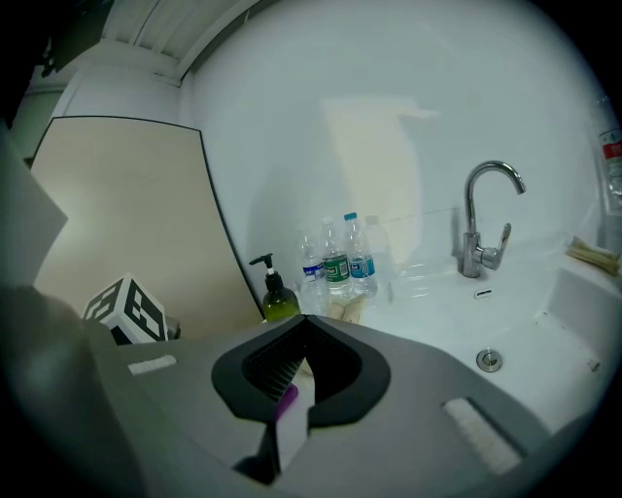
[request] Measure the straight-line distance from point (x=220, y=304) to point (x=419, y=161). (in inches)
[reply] approx 34.4 inches
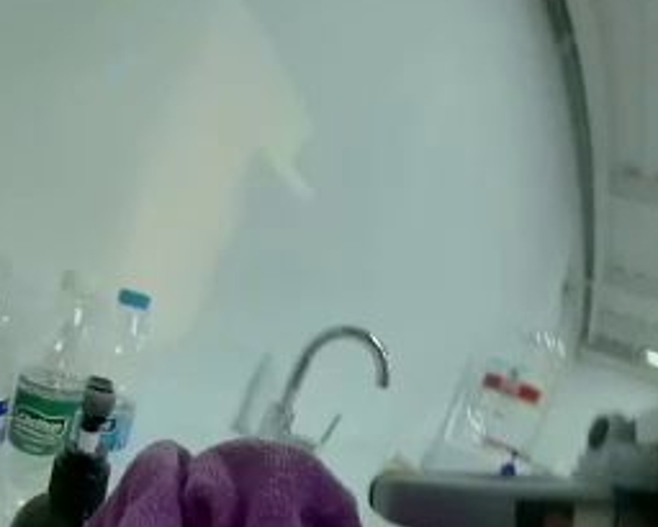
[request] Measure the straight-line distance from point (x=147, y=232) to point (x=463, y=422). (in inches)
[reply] approx 54.1 inches
